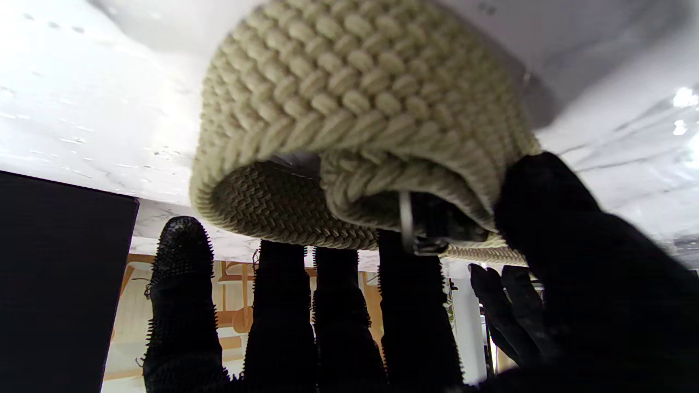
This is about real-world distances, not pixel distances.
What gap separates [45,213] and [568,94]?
22.1 centimetres

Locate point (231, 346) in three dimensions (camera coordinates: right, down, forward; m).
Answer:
(-0.223, 0.298, 0.602)

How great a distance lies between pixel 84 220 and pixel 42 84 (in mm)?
102

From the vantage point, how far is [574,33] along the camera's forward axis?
0.062 m

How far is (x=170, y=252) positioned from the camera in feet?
0.376

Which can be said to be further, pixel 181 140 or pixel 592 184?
pixel 592 184

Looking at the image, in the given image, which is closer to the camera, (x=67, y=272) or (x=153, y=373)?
(x=153, y=373)

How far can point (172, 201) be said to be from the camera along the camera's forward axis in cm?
17.8

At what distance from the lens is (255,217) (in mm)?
110

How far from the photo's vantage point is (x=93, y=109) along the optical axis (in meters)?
0.091

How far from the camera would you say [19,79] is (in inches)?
3.04

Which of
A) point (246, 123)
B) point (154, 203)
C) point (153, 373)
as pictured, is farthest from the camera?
point (154, 203)

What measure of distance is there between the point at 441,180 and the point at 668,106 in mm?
78

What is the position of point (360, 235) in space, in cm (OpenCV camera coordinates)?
(0.8, 1.6, 13.2)

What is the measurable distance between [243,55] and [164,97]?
38 millimetres

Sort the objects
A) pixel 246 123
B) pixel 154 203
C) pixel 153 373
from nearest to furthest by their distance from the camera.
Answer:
pixel 246 123 → pixel 153 373 → pixel 154 203

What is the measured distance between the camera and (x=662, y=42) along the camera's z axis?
0.064 m

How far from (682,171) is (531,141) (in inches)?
4.42

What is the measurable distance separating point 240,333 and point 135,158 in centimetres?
59.8

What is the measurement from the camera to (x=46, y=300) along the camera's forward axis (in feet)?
0.457

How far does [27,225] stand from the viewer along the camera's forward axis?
13.9cm

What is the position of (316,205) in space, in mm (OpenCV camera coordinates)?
(-11, 2, 124)

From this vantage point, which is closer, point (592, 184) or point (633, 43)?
point (633, 43)
